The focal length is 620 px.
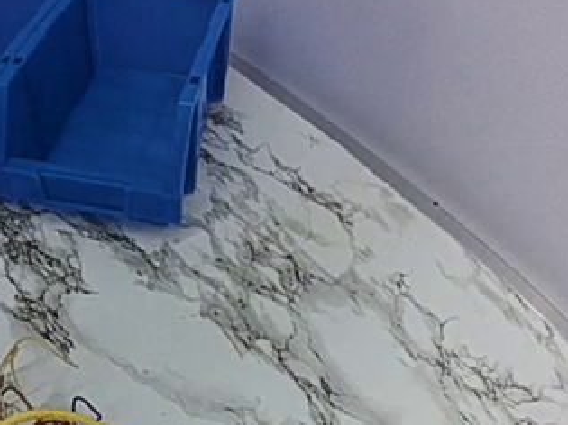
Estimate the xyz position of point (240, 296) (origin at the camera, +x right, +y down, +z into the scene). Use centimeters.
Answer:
(-3.2, 6.2, 45.4)

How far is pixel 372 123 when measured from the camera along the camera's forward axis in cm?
59.3

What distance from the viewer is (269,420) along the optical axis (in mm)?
388

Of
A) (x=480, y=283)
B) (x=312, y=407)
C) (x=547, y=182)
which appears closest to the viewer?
(x=312, y=407)

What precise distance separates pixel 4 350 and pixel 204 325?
0.471 ft

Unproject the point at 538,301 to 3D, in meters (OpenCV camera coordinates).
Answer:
(0.218, 0.070, 0.497)

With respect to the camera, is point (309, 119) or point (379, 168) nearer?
point (379, 168)

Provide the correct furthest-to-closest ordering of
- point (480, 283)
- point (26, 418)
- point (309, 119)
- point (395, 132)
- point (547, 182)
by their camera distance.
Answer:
1. point (309, 119)
2. point (395, 132)
3. point (480, 283)
4. point (547, 182)
5. point (26, 418)

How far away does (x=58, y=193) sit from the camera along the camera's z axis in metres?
0.454

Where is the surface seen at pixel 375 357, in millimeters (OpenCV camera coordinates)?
(67, 102, 435)

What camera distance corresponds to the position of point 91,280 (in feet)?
1.458

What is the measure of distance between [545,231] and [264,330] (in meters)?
0.248

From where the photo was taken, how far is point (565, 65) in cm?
41.4

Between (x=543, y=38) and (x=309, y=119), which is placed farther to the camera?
(x=309, y=119)

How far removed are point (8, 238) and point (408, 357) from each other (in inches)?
12.73

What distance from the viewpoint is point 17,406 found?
0.365 metres

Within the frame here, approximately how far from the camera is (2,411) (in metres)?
0.360

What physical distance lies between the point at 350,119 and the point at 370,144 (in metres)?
0.033

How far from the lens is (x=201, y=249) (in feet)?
1.576

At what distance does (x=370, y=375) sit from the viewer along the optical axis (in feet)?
1.390

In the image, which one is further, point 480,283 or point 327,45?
point 327,45

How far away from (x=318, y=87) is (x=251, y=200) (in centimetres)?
16.8

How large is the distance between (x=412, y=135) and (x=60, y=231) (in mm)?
319
